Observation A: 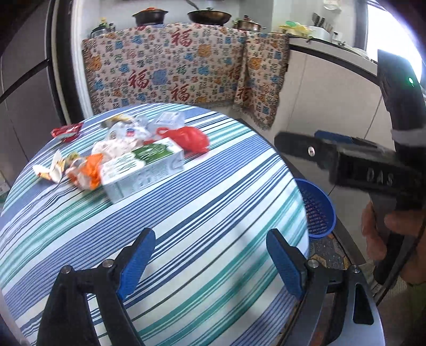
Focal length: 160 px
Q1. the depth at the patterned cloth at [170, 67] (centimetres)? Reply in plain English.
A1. The distance between the lens and the patterned cloth at [170, 67] is 71.9 cm.

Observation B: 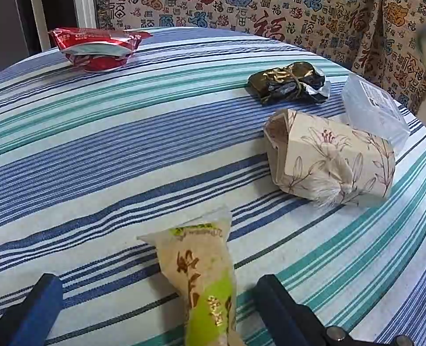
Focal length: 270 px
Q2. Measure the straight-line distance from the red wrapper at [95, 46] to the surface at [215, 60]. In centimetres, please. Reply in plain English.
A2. The segment joining the red wrapper at [95, 46] and the surface at [215, 60] has a length of 13.8 cm.

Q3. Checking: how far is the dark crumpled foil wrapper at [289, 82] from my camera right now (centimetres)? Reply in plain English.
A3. The depth at the dark crumpled foil wrapper at [289, 82] is 23.1 cm.

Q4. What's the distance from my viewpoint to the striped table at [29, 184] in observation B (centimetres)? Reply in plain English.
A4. The camera sees the striped table at [29, 184] in observation B at a depth of 13.5 cm.

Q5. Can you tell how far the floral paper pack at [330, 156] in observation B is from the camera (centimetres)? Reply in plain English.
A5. The distance from the camera to the floral paper pack at [330, 156] in observation B is 14.2 cm.

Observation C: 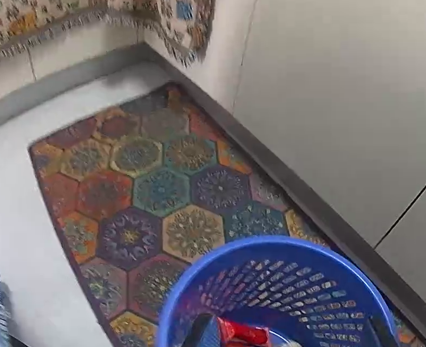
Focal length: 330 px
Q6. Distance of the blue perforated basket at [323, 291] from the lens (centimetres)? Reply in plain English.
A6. The distance between the camera and the blue perforated basket at [323, 291] comes out to 38.8 cm.

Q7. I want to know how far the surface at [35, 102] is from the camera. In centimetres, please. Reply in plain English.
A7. The depth of the surface at [35, 102] is 87.4 cm.

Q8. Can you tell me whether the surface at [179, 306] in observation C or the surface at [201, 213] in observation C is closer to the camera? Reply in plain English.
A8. Of the two, the surface at [179, 306] in observation C and the surface at [201, 213] in observation C, the one nearest the camera is the surface at [179, 306] in observation C.

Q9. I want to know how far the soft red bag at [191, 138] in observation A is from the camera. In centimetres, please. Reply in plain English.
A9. From where the picture was taken, the soft red bag at [191, 138] in observation A is about 24.7 cm away.

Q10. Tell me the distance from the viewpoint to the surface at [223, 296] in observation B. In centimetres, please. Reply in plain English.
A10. The surface at [223, 296] in observation B appears at a camera distance of 9.2 cm.

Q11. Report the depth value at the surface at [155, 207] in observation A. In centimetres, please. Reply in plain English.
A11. From the lens, the surface at [155, 207] in observation A is about 19.8 cm away.

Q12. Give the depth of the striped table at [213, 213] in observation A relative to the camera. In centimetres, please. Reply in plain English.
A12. Relative to the camera, the striped table at [213, 213] in observation A sits at a depth of 20.0 cm.

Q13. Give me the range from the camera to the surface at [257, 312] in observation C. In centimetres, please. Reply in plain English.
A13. The surface at [257, 312] in observation C sits 48.4 cm from the camera.

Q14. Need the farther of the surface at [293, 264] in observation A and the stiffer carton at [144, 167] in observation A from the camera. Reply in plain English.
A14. For the surface at [293, 264] in observation A versus the stiffer carton at [144, 167] in observation A, the deeper object is the stiffer carton at [144, 167] in observation A.

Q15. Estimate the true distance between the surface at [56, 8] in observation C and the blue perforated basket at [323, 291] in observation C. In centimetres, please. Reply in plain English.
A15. Measured in 3D, the distance from the surface at [56, 8] in observation C to the blue perforated basket at [323, 291] in observation C is 85.9 cm.

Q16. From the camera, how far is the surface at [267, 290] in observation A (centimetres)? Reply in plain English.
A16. The depth of the surface at [267, 290] in observation A is 13.4 cm.

